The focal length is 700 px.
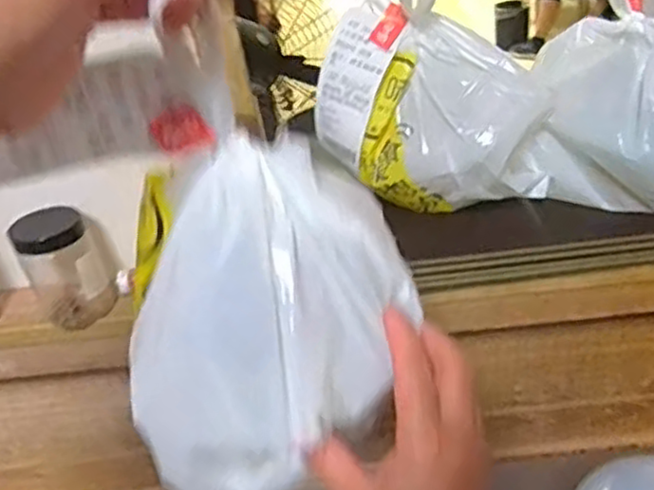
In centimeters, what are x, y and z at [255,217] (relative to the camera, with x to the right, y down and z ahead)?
(-3.3, -1.3, 33.5)

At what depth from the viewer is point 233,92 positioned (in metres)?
0.326

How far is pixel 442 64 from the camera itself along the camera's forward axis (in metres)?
0.583

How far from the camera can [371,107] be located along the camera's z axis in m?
0.584

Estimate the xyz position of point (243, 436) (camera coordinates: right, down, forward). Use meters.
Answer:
(-0.041, 0.095, 0.348)

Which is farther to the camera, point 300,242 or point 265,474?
point 265,474

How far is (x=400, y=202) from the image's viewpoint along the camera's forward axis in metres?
0.627

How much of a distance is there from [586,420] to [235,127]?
61.9 cm

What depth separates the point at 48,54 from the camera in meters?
0.245

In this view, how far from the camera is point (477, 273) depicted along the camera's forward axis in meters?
0.595

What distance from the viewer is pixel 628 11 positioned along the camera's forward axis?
55.9 centimetres

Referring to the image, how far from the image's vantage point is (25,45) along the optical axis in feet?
0.764

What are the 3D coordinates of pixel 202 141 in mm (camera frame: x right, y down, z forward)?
(-59, -50, 349)

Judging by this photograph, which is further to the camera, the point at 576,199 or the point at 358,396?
the point at 576,199

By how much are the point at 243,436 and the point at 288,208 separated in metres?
0.115

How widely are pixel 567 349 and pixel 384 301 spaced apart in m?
0.397

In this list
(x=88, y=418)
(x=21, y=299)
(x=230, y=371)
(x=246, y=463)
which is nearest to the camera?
(x=230, y=371)

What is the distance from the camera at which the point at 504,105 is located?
1.842ft

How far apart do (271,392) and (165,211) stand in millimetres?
113

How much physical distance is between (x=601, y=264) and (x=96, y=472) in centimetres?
61.7

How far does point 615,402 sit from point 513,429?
121mm

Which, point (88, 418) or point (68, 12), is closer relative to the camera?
point (68, 12)

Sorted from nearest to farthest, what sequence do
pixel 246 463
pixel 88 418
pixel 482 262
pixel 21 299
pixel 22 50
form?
1. pixel 22 50
2. pixel 246 463
3. pixel 482 262
4. pixel 21 299
5. pixel 88 418
